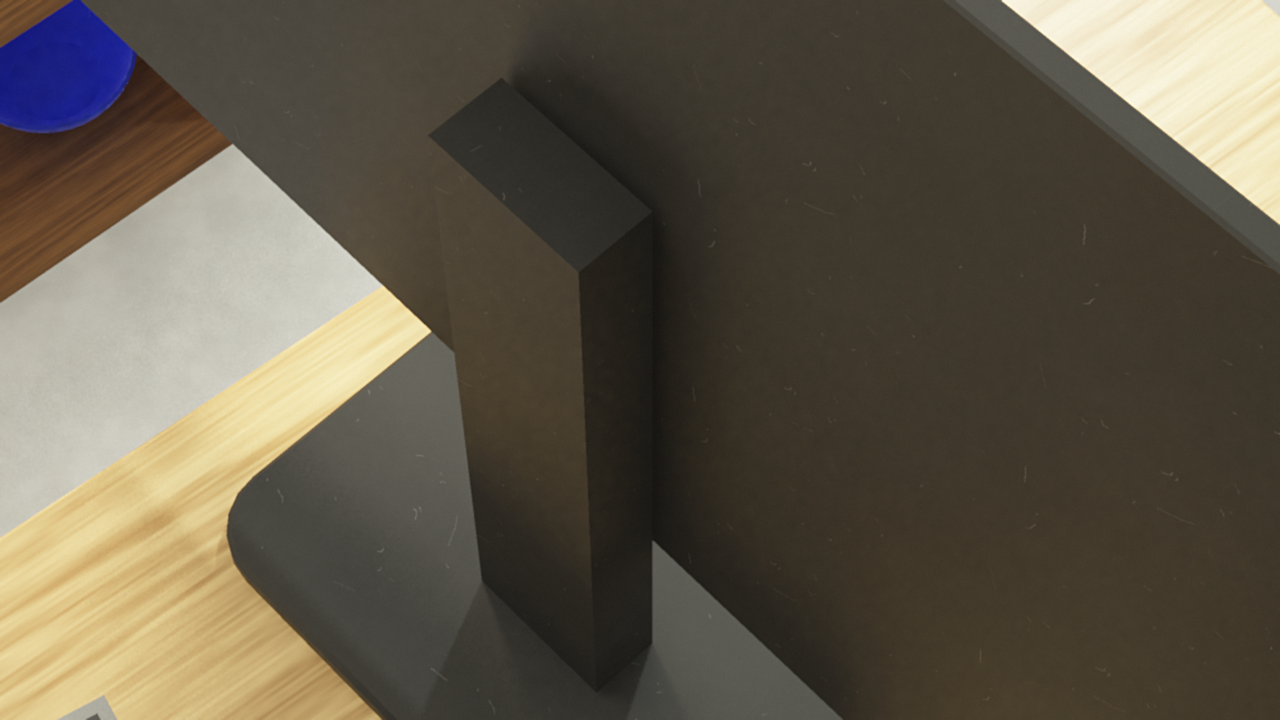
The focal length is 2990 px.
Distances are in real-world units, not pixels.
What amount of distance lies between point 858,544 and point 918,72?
217 mm

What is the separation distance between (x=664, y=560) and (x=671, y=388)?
186 mm

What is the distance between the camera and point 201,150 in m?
2.090

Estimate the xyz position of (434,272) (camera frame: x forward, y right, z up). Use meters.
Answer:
(0.904, -0.062, 0.026)

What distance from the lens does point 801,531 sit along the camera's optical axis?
0.806m

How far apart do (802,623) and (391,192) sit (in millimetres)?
176

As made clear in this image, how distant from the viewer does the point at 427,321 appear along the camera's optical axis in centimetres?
94.1

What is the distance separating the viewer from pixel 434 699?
96.5 centimetres

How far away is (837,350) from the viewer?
27.92 inches

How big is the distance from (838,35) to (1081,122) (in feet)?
0.228

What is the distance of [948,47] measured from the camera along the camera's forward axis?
57.4 cm

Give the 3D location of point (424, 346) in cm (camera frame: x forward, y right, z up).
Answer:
(102.7, -7.4, 0.5)

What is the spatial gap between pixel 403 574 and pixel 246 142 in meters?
0.151

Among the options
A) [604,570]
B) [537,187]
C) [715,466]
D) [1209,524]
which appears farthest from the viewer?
[604,570]

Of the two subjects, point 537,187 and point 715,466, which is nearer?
point 537,187

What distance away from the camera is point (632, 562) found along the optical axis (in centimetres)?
90.5

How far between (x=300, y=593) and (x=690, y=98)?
354mm

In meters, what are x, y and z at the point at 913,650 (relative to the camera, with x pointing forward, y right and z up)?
(0.800, 0.073, -0.078)

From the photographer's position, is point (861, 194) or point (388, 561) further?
point (388, 561)

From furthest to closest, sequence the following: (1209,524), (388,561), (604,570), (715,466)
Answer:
(388,561), (604,570), (715,466), (1209,524)

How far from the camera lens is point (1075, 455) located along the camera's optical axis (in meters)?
0.647

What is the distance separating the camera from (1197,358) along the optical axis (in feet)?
1.898
